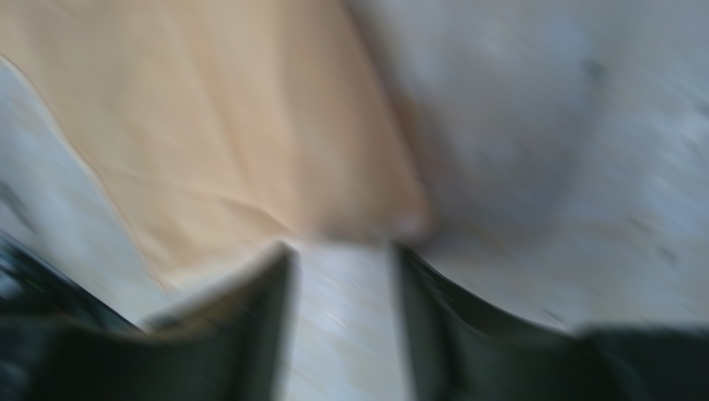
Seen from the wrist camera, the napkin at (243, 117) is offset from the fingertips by 4.6 cm to the left.
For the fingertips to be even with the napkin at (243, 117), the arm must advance 5.2 cm.
